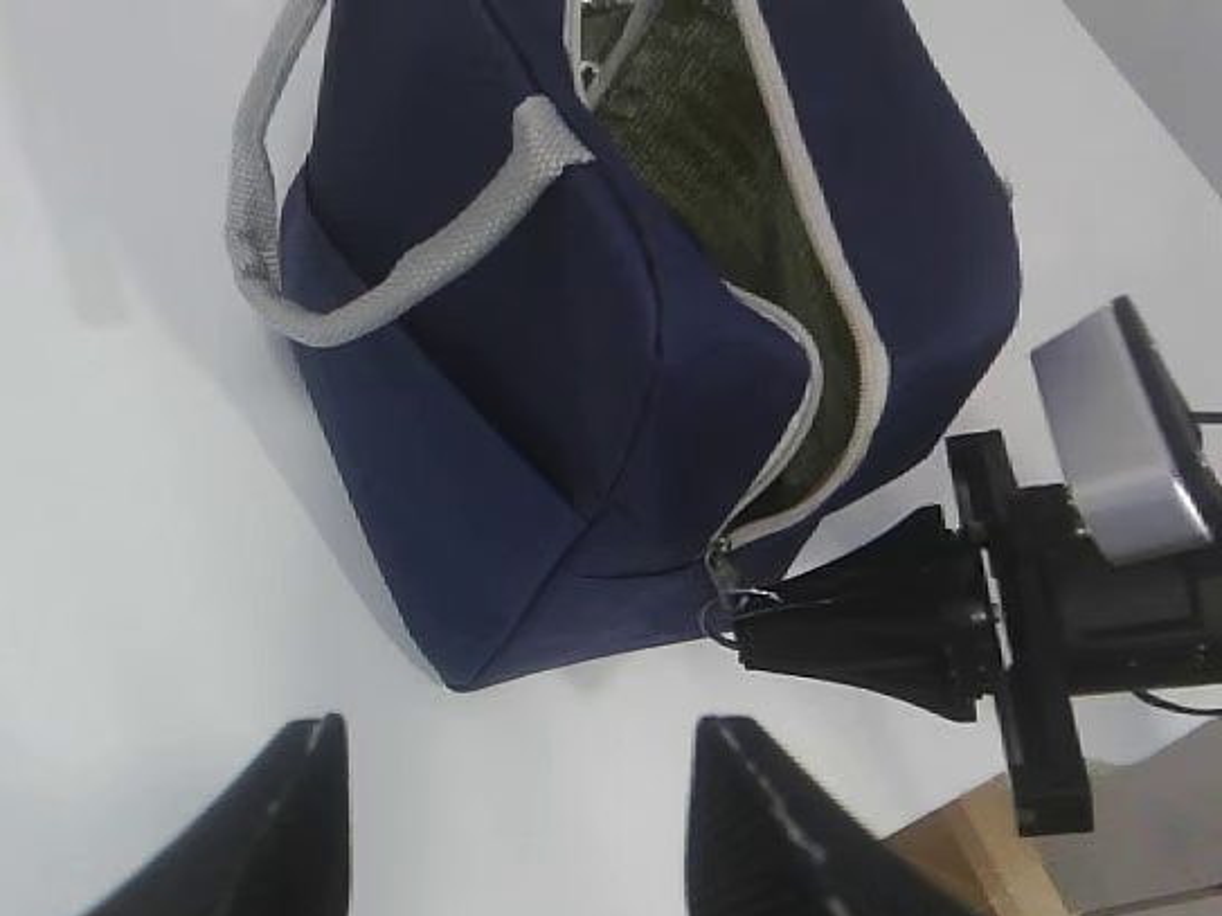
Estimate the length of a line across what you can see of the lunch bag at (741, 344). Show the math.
True span ≈ 19.8 cm
Edge pixels: (295, 344), (1002, 344)
Apparent span = 1002 - 295 = 707 px
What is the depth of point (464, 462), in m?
0.342
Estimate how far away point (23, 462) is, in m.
0.400
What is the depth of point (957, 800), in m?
0.465
